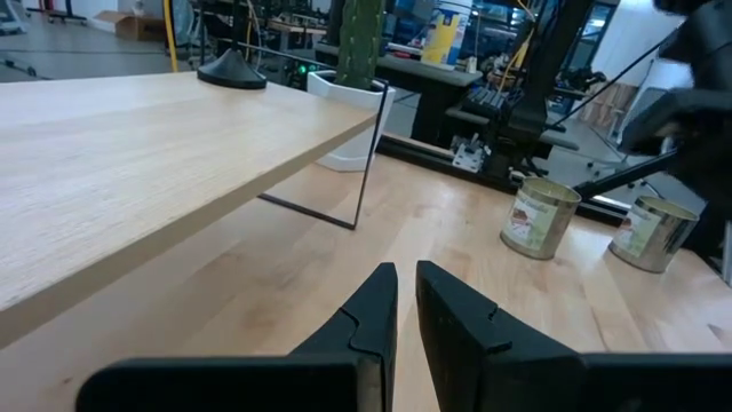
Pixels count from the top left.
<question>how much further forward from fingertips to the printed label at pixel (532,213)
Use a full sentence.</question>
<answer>The gripper's remaining advance to be level with the printed label at pixel (532,213) is 34.9 cm.</answer>
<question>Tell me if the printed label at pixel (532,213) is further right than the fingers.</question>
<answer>yes</answer>
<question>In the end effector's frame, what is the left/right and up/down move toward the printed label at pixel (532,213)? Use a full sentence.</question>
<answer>The alignment correction needed for the printed label at pixel (532,213) in the end effector's frame is 19.9 cm to the right and 11.0 cm down.</answer>
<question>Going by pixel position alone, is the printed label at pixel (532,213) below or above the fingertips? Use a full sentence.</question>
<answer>The printed label at pixel (532,213) appears above the fingertips in the picture.</answer>
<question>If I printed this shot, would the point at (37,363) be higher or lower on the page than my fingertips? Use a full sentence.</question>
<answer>The point at (37,363) is lower in the shot.</answer>
